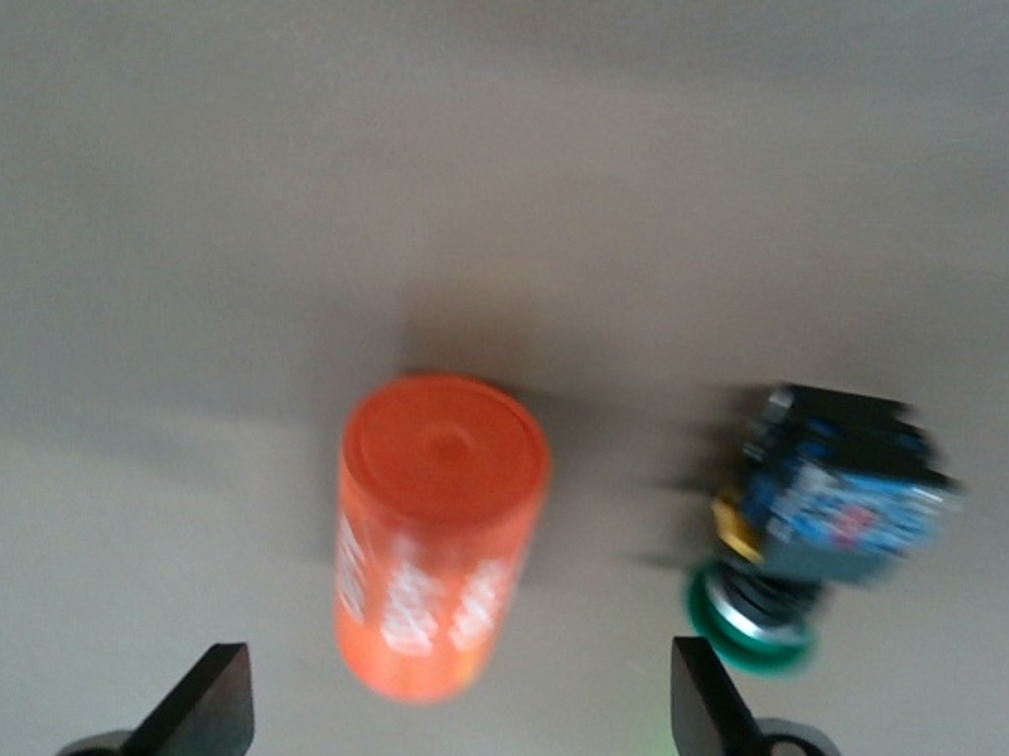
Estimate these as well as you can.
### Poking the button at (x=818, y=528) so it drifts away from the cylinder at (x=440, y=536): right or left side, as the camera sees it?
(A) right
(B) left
B

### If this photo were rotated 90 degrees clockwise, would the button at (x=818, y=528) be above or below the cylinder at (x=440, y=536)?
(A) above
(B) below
B

